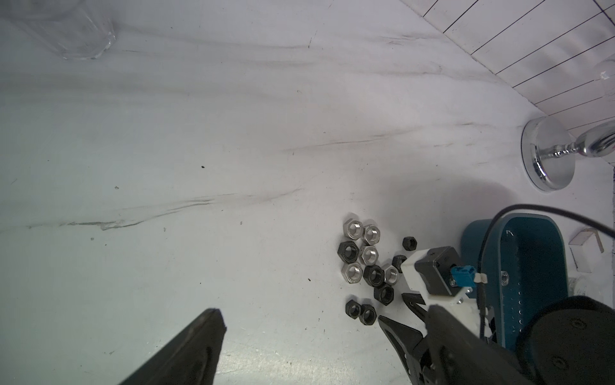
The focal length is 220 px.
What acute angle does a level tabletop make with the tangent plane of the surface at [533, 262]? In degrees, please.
86°
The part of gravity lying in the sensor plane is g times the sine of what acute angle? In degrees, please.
20°
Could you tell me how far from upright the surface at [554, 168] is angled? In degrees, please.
85°
